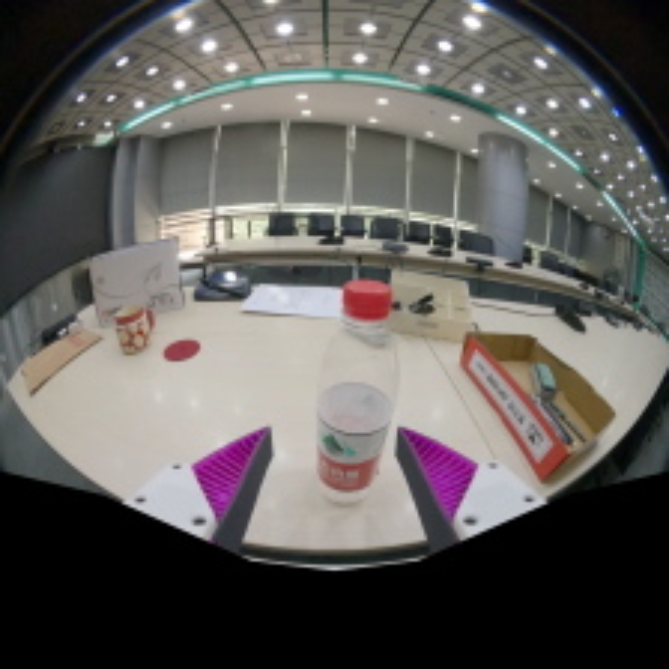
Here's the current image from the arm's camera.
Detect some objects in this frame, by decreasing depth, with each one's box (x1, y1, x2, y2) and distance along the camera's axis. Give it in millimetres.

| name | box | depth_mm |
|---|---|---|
| black office chair | [433, 224, 454, 248] | 5313 |
| black office chair | [406, 221, 430, 245] | 5072 |
| black office chair | [340, 215, 364, 236] | 4773 |
| black office chair | [370, 218, 400, 239] | 4681 |
| black office chair | [308, 212, 334, 236] | 4527 |
| black office chair | [266, 212, 299, 236] | 4385 |
| black office chair | [460, 230, 496, 257] | 3104 |
| black office chair | [541, 251, 558, 272] | 3037 |
| white paper | [242, 284, 343, 320] | 763 |
| white box | [90, 239, 185, 329] | 601 |
| beige box | [388, 275, 475, 343] | 581 |
| red round coaster | [164, 340, 200, 361] | 497 |
| red patterned mug | [113, 305, 155, 355] | 452 |
| orange cardboard box | [460, 334, 615, 481] | 383 |
| clear plastic bottle | [317, 281, 397, 505] | 171 |

